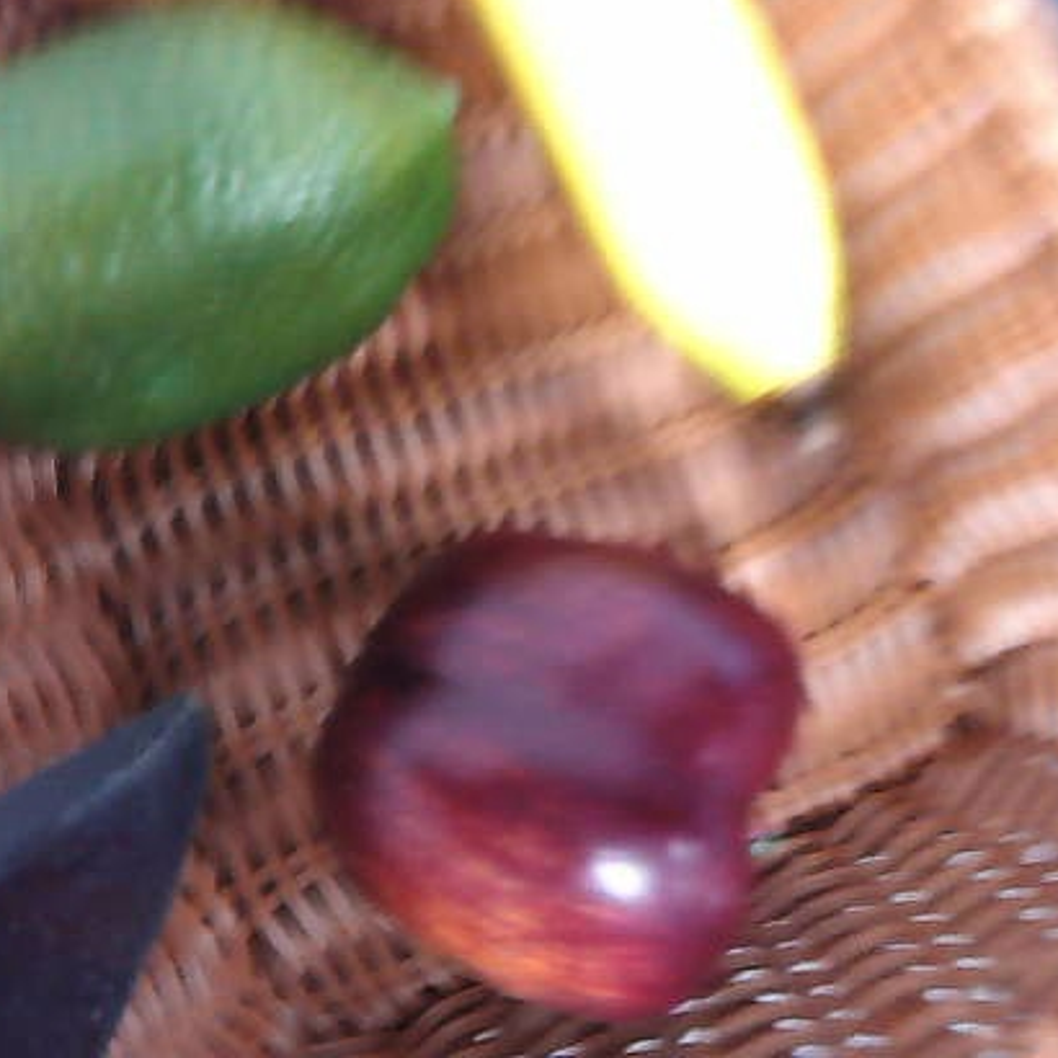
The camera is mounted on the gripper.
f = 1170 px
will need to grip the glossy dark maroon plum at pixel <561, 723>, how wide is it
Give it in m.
around 0.056 meters
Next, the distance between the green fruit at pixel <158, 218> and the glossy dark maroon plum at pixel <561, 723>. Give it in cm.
around 8.3 centimeters
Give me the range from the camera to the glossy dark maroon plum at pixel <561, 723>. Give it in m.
around 0.146 meters
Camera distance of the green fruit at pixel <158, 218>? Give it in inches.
around 6.0 inches
